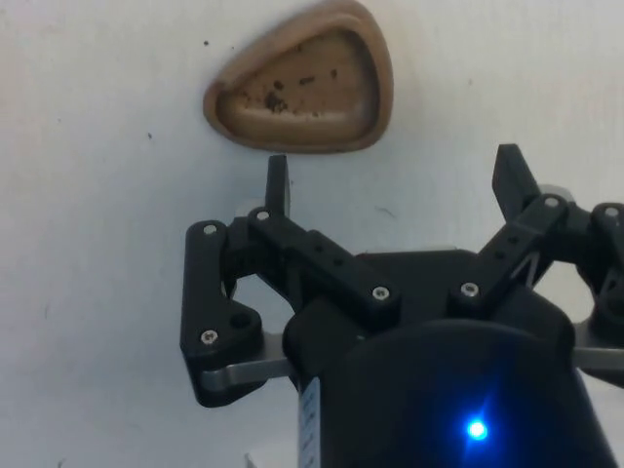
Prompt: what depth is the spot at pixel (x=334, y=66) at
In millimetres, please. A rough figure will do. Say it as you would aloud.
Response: two hundred ninety-seven millimetres

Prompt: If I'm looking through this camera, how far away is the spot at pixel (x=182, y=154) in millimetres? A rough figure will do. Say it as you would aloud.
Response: three hundred thirty-three millimetres

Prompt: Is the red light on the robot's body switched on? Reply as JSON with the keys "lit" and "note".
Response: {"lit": true, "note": "The light is on, but it is blue, not red."}

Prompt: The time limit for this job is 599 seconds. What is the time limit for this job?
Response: The time limit is 599 seconds.

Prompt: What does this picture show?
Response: A black two-fingered robot gripper is seen from above on a pale surface, with a rounded triangular brown dish holding a few dark specks in front of it.

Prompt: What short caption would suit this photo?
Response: Gripper beside a brown dish

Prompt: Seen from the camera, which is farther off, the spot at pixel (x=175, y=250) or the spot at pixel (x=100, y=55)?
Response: the spot at pixel (x=175, y=250)

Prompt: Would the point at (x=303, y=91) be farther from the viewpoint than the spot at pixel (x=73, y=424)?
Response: no

